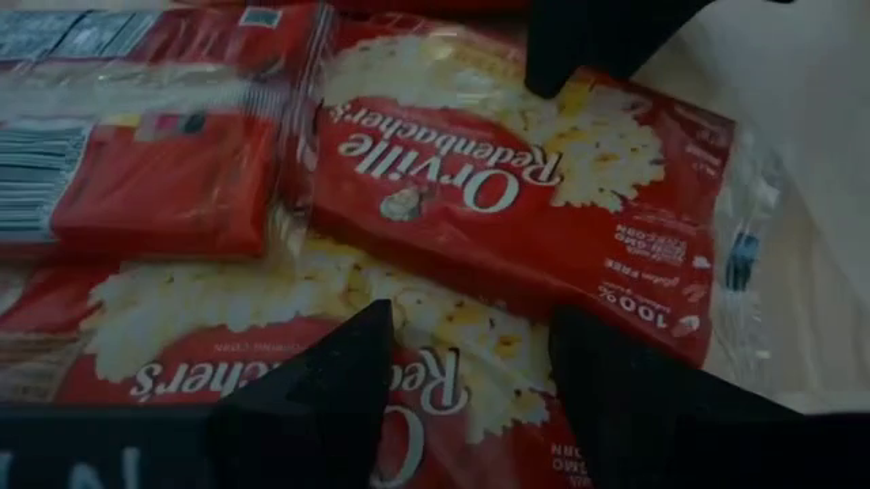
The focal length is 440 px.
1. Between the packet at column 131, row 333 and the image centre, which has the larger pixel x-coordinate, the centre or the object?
the centre
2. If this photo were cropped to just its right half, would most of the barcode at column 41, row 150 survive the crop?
no
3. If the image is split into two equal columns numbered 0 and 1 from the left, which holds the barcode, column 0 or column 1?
column 0
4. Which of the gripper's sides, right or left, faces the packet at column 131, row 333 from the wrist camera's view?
left
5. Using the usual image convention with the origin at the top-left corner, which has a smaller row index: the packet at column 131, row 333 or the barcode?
the barcode
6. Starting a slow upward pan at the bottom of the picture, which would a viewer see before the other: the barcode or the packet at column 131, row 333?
the packet
